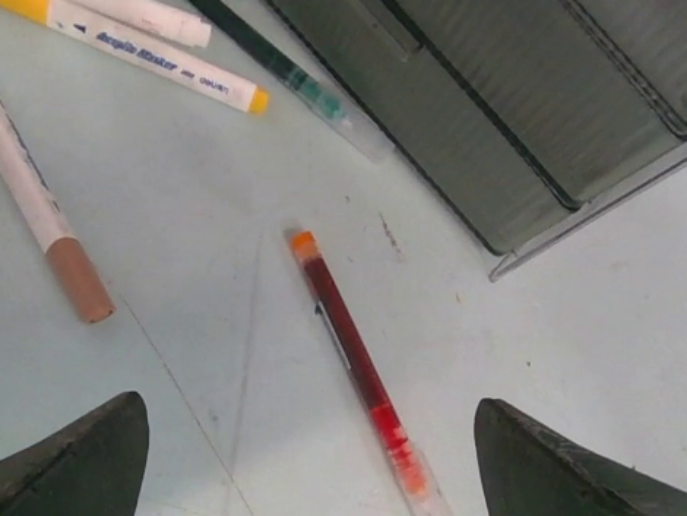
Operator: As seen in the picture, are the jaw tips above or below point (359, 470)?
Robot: above
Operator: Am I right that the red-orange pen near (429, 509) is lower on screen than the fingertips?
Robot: yes
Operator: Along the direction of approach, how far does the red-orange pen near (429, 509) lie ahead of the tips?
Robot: 0.023 m
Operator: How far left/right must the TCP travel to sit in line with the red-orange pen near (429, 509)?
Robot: right 0.046 m
